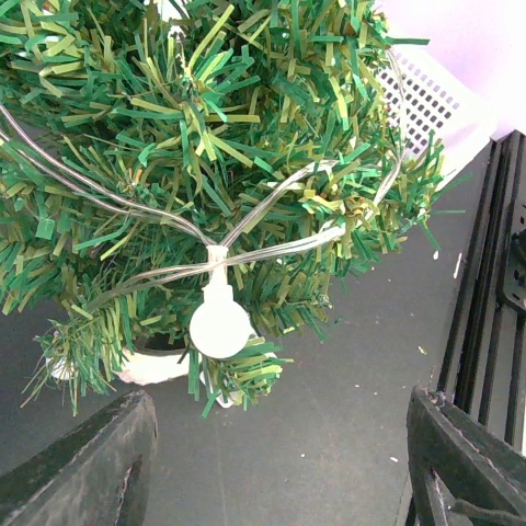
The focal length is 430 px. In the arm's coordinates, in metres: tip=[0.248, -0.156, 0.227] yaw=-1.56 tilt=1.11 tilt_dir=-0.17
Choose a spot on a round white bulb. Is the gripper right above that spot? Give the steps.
Round white bulb: at (220, 326)
Spot straight below the gripper: (164, 517)
Gap right in the picture ≈ -0.015 m (measured parallel to the ground, though from here the point appears right of the landing spot)
Gap up in the picture ≈ 0.023 m
Picture right, in the arm's axes = (cos(yaw), sin(yaw)) = (cos(-1.56), sin(-1.56)) = (0.011, -1.000)
Picture up, in the arm's axes = (-sin(yaw), cos(yaw)) = (1.000, 0.011)
Move = gap right * picture right + gap up * picture up = -0.015 * (0.011, -1.000) + 0.023 * (1.000, 0.011) = (0.023, 0.015) m
New position = tip + move = (0.248, -0.156) + (0.023, 0.015) = (0.271, -0.141) m
Length of the move = sqrt(0.023^2 + 0.015^2) = 0.027 m
Lined up (within 0.02 m)? 0.027 >= 0.02, so no
